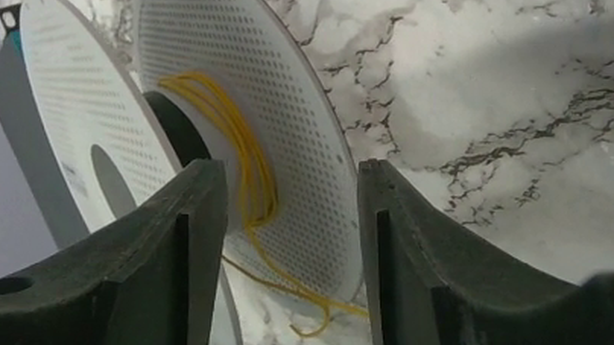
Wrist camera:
[INFO] the spool at 266,78 L/R of the fingertips: Left.
[INFO] jaw tips to the spool at 266,78 forward along the gripper's axis: 3.6 inches.
